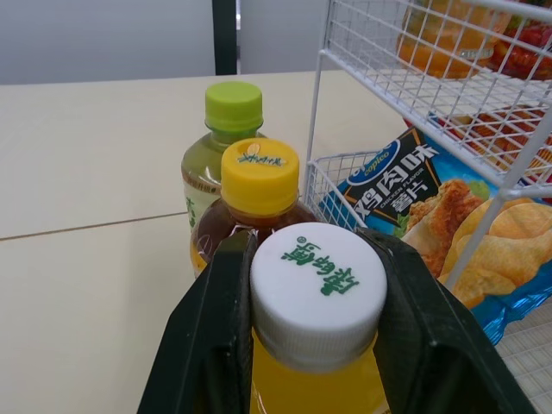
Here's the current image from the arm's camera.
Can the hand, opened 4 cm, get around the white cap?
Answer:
Yes.
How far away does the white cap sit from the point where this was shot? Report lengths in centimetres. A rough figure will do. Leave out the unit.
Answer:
8
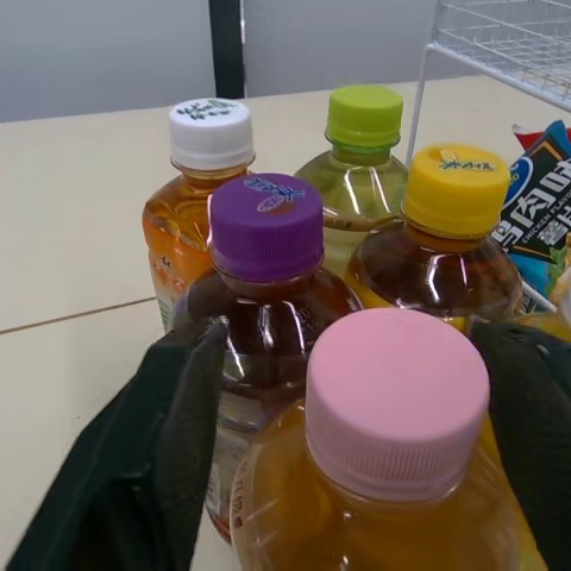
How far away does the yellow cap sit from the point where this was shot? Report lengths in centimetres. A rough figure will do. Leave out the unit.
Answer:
12
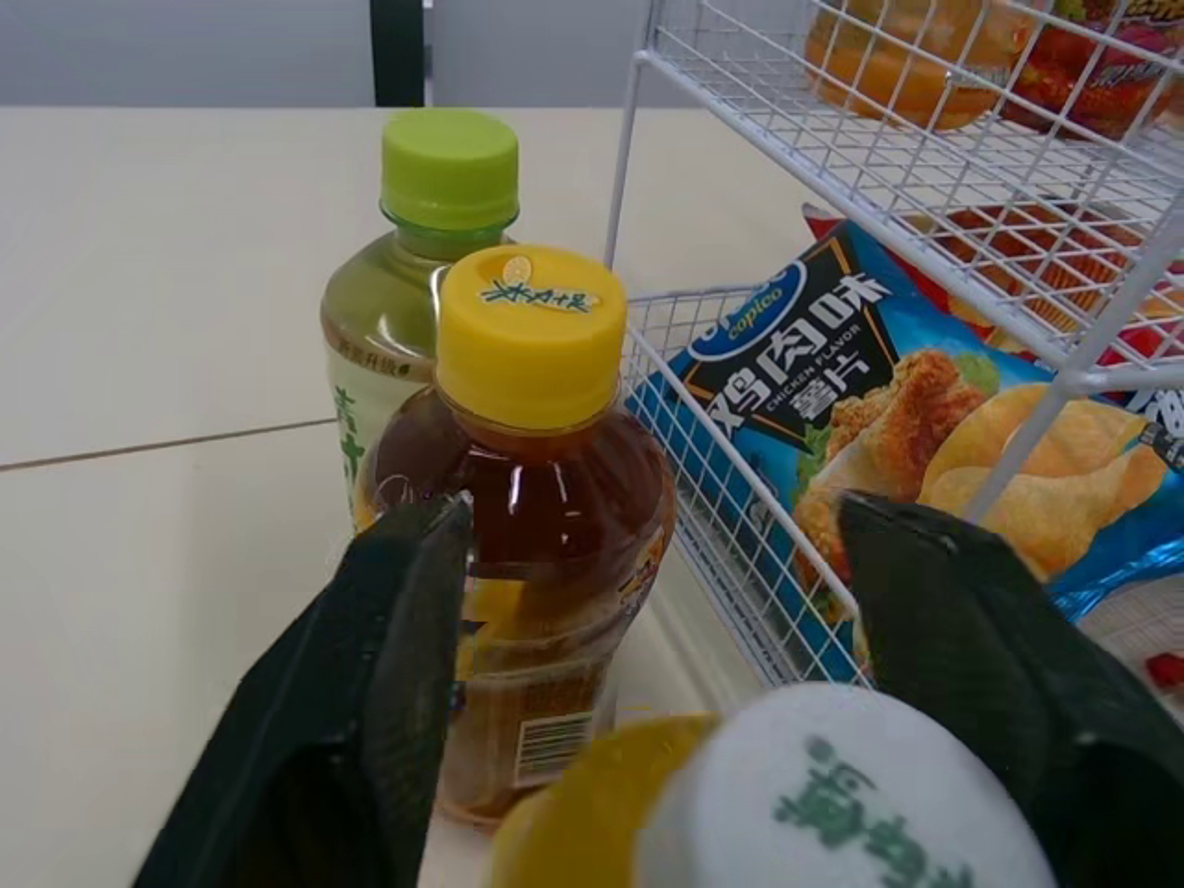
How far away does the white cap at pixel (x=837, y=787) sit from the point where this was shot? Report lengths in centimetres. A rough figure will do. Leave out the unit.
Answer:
6
